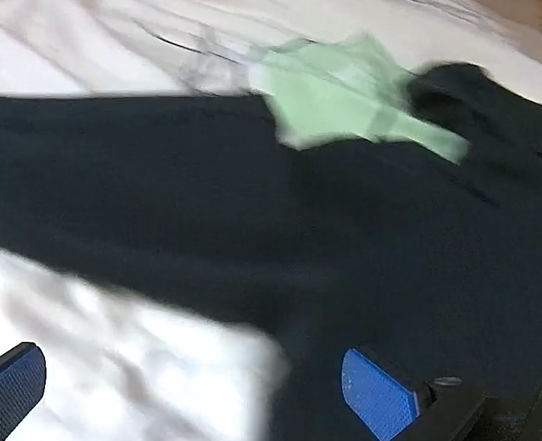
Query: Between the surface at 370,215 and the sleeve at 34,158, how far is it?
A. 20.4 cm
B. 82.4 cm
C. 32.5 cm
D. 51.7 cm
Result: A
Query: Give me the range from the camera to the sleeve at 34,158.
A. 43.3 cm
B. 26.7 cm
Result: B
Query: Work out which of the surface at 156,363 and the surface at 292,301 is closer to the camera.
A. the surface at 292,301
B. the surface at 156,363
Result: B
